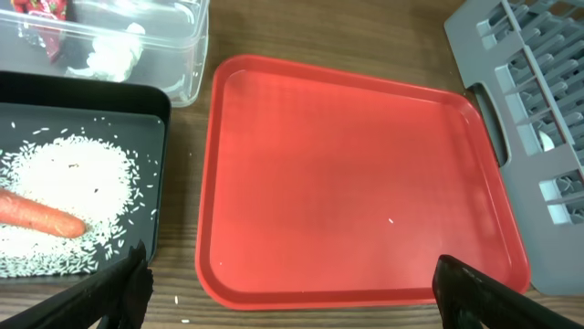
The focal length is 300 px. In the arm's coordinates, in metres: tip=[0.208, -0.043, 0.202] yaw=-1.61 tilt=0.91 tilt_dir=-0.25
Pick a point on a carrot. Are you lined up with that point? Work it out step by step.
Carrot: pixel (23, 213)
Where the gripper would land if lowered vertically: (233, 289)
Error right in the image: about -0.180 m
Error up in the image: about 0.054 m
Image right, in the arm's axes = (cos(yaw), sin(yaw)) = (cos(-1.61), sin(-1.61)) = (-0.039, -0.999)
Image up, in the arm's axes = (-sin(yaw), cos(yaw)) = (0.999, -0.039)
Move = error right * image right + error up * image up = -0.180 * (-0.039, -0.999) + 0.054 * (0.999, -0.039) = (0.061, 0.178) m
Goal = tip + move = (0.208, -0.043) + (0.061, 0.178) = (0.269, 0.135) m
Distance to move = sqrt(0.061^2 + 0.178^2) = 0.188 m
Lined up (within 0.02 m)? 0.188 >= 0.02, so no
